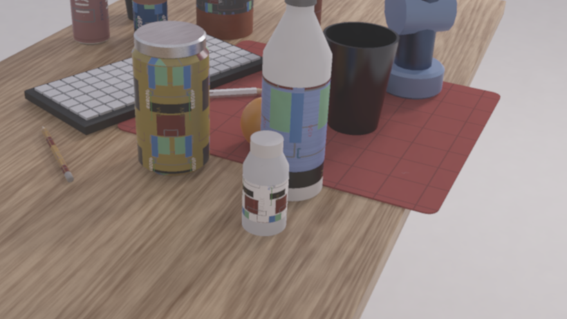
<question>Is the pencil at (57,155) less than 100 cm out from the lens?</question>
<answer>Yep.</answer>
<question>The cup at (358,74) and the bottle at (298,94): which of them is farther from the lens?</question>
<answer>cup</answer>
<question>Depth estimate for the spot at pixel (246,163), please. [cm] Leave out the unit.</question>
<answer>72.2</answer>
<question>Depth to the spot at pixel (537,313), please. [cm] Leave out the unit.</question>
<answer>182.1</answer>
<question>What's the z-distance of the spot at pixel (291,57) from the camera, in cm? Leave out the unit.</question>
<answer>72.3</answer>
